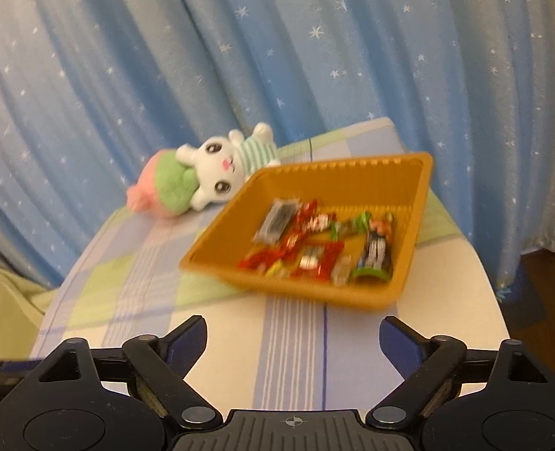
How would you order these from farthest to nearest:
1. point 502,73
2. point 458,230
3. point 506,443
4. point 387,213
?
point 502,73 > point 387,213 > point 458,230 > point 506,443

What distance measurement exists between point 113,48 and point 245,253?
26.02 inches

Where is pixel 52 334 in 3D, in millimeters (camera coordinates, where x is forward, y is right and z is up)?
(538, -478, -219)

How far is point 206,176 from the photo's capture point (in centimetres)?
58.5

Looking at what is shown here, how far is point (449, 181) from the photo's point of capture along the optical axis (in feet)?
2.798

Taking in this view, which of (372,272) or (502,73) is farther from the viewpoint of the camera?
(502,73)

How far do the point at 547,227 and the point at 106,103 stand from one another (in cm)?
152.7

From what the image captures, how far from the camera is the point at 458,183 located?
854 millimetres

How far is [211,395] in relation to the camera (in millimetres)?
308

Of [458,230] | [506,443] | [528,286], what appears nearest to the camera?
[506,443]

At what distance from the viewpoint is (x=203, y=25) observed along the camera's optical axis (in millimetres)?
609

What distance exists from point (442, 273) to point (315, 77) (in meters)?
0.539

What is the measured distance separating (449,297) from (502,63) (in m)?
0.595

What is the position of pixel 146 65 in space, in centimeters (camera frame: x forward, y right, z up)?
(73.8, -34.9, 42.6)

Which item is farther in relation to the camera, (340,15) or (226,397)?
(340,15)

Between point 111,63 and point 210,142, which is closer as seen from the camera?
point 210,142

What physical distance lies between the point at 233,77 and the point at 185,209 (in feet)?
1.054

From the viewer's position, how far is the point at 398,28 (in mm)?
623

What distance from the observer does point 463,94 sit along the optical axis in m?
0.688

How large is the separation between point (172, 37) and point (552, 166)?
1.165m

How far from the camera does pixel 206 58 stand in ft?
2.176

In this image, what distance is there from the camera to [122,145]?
0.836 metres

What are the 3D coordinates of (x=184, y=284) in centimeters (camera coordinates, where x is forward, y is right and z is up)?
(47.8, -14.2, -8.8)
